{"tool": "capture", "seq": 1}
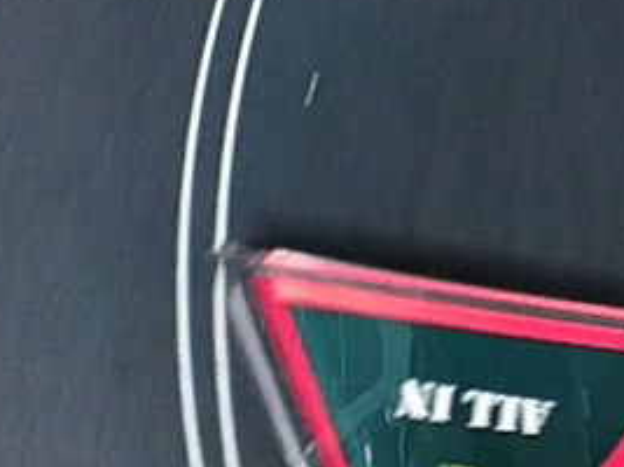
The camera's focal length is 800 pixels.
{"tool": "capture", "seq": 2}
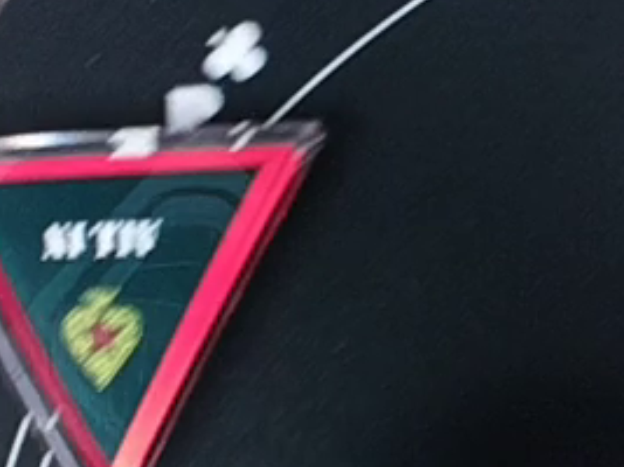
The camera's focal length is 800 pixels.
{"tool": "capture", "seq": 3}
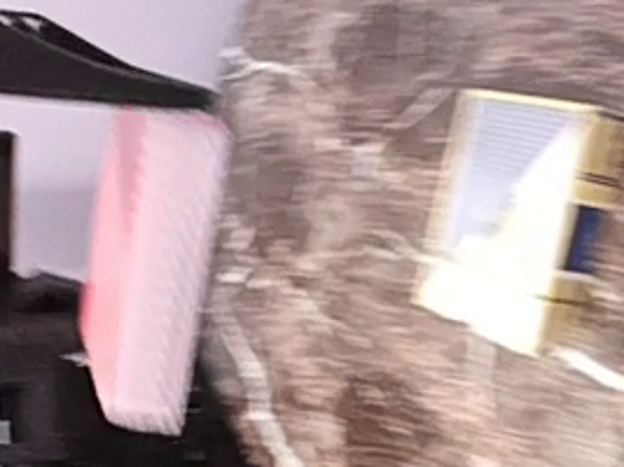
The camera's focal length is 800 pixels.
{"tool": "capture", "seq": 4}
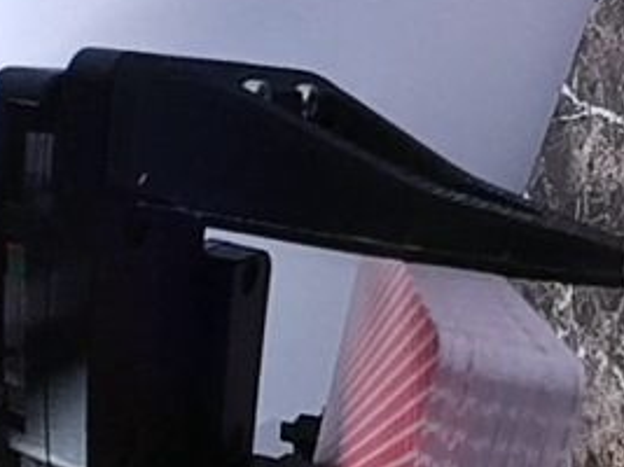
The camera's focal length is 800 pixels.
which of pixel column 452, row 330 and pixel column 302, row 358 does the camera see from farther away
pixel column 302, row 358
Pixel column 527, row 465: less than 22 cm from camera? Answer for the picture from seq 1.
yes
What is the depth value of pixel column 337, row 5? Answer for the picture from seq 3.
~45.8 cm
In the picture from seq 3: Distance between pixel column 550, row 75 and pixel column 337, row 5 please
~19.0 cm
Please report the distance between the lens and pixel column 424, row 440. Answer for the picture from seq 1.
~10.1 cm
